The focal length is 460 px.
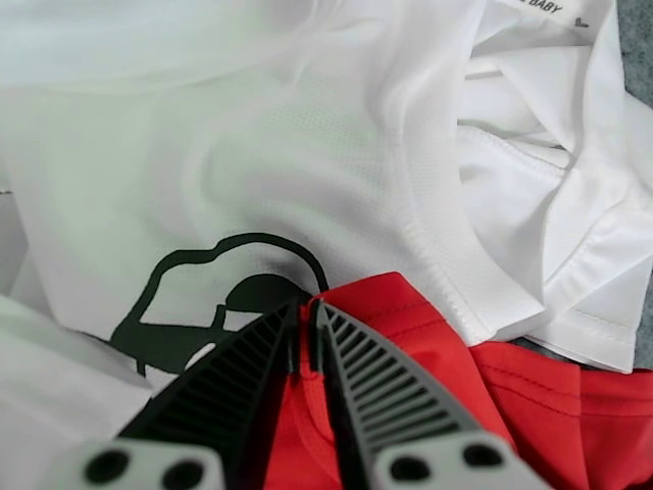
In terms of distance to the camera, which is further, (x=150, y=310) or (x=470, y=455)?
(x=150, y=310)

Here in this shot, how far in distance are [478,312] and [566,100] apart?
0.259 feet

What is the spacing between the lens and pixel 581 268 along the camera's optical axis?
16.6cm

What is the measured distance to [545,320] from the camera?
166mm

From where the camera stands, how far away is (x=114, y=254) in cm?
13.4

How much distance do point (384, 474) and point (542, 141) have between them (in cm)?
13.4

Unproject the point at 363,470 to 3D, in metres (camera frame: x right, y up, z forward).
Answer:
(0.007, -0.037, 0.074)

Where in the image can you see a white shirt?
[255,154]

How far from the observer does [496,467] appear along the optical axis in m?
0.07

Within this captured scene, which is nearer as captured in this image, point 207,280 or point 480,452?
point 480,452

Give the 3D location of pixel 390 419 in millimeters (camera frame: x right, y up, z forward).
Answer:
(13, -32, 83)

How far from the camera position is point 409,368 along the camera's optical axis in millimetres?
97

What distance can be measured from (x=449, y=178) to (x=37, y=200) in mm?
118

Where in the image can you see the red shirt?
(408, 337)

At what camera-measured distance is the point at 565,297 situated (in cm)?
16.7

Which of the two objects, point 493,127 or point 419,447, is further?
point 493,127

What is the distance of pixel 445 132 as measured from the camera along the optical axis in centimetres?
14.0

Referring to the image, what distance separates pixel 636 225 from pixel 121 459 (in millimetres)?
175

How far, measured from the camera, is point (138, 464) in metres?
0.07
